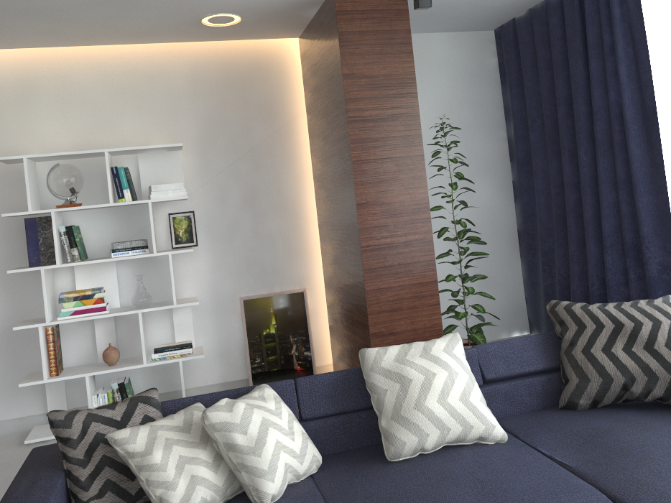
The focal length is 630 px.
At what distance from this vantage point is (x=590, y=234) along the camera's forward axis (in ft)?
13.7

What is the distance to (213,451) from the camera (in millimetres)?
2297

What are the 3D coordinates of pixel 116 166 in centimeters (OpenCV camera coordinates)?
(-147, -57, 422)

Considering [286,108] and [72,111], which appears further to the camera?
[286,108]

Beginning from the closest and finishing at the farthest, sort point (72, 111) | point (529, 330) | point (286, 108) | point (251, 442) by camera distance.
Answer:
1. point (251, 442)
2. point (72, 111)
3. point (286, 108)
4. point (529, 330)

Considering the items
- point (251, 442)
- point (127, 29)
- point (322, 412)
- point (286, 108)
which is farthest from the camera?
point (286, 108)

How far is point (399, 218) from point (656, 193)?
1.47 metres

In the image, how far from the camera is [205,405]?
8.39ft

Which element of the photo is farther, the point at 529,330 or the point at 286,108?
the point at 529,330

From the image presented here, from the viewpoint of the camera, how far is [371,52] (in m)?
3.65

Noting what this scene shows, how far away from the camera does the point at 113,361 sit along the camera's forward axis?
4278mm

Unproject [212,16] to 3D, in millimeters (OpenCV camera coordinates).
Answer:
(-773, -1468, 3866)

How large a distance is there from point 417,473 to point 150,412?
100cm

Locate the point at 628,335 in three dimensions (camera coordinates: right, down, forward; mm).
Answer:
(1253, 355, 2759)

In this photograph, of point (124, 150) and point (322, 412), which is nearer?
point (322, 412)

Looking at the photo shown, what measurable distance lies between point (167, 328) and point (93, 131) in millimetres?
1480

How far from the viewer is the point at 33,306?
14.3ft

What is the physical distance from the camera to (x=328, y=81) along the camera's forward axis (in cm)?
392

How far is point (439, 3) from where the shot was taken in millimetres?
4082

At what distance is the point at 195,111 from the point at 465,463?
3.18 meters

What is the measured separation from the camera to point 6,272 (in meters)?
4.29

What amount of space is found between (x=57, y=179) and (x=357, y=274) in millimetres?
2021

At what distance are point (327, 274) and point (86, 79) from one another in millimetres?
2181
